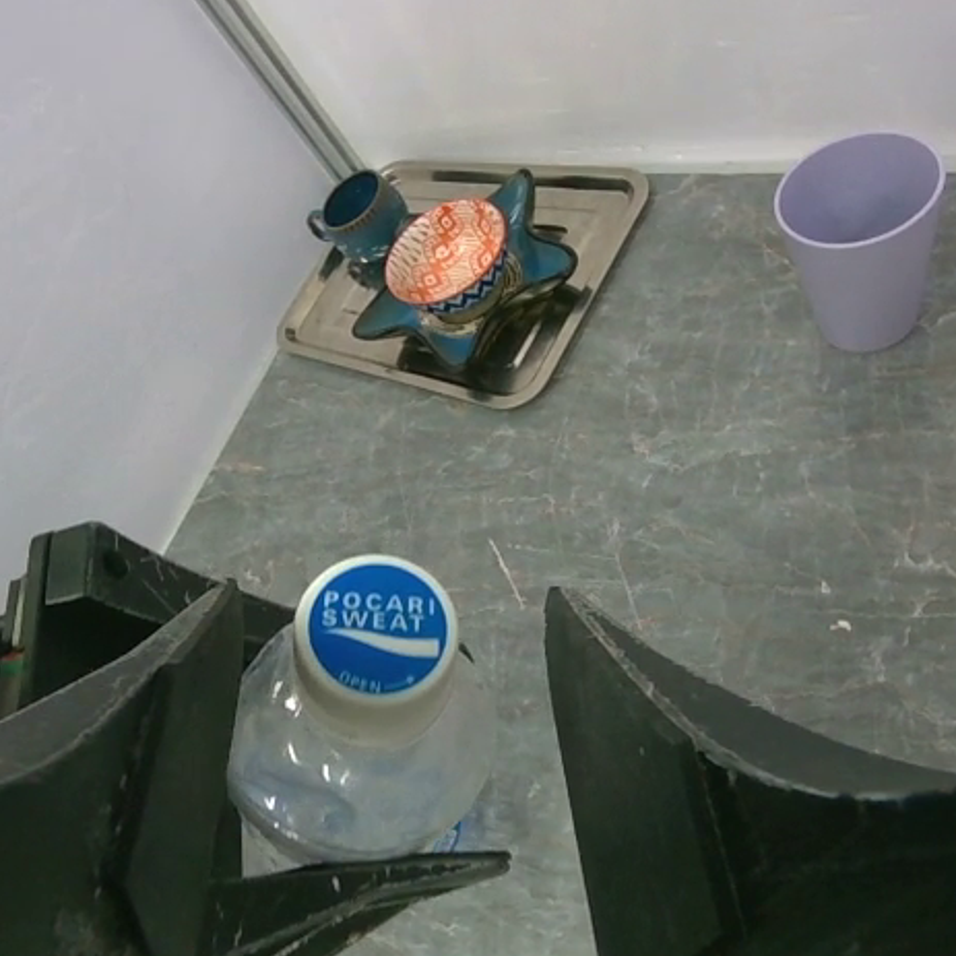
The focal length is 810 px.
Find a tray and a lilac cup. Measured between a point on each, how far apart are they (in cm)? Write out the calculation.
Tray: at (589, 207), depth ≈ 73.9 cm
Lilac cup: at (859, 201), depth ≈ 51.0 cm
Gap in the image plane ≈ 14.3 cm
Depth gap = 73.9 − 51.0 = 22.9 cm
Total distance = √(gap in the image plane² + depth gap²) = √(14.3² + 22.9²) = 27.0 cm
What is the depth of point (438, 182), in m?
0.868
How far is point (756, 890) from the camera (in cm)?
6.1
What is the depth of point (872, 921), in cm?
5.2
